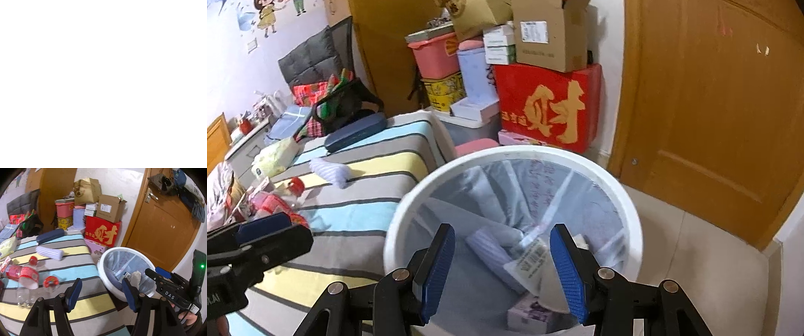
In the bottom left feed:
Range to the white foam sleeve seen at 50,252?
about 21.3 centimetres
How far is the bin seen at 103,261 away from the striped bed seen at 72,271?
about 10.5 centimetres
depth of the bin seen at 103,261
about 26.3 centimetres
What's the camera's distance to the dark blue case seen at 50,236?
about 29.1 centimetres
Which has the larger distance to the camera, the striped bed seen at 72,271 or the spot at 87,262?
the spot at 87,262
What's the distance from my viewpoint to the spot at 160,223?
about 62.8 centimetres
